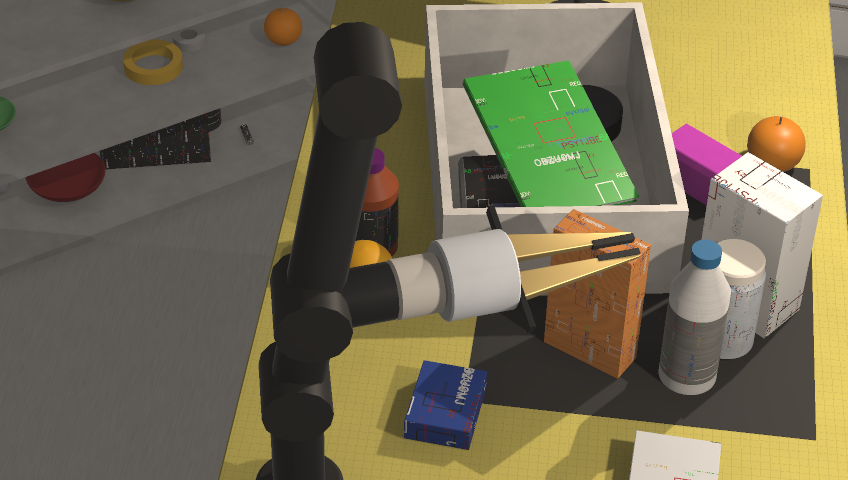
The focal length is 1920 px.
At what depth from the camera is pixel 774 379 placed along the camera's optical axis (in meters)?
2.017

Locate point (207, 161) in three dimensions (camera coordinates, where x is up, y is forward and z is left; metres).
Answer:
(0.150, 3.670, 0.413)

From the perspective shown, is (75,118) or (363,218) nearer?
(363,218)

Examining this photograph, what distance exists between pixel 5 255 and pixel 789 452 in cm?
190.5

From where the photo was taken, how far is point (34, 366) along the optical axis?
3284 millimetres

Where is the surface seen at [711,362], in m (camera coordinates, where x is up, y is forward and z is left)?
(-0.126, 1.974, -0.295)

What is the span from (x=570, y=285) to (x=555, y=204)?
142mm

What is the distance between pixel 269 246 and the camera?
11.548ft

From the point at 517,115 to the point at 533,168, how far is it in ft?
0.240

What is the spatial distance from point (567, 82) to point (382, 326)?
0.365 meters

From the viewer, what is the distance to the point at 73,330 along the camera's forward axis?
3.350m

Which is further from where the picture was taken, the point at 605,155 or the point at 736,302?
the point at 605,155

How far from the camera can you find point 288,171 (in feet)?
12.069

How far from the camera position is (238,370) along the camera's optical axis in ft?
10.780

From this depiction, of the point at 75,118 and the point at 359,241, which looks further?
the point at 75,118

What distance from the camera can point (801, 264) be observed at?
203.4cm

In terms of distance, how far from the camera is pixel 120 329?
132.04 inches

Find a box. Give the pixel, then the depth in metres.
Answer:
[445,405], 1.944 metres
